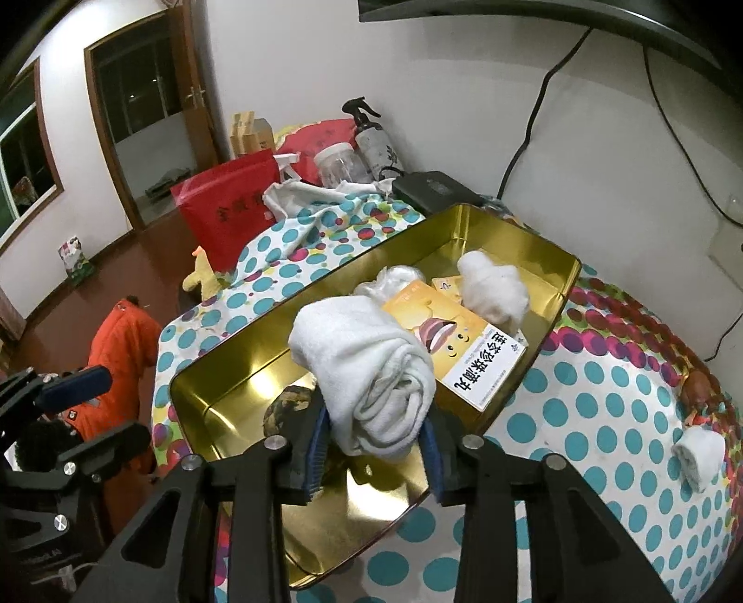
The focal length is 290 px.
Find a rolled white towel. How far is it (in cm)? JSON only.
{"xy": [367, 367], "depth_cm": 9.3}
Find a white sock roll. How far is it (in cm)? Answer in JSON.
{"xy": [492, 288], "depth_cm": 17.1}
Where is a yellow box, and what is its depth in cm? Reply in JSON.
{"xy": [460, 343], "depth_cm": 15.3}
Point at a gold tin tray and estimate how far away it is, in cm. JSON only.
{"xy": [223, 394], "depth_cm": 19.8}
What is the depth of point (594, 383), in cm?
18.9
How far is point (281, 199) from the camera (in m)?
0.403
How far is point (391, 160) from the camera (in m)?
0.442
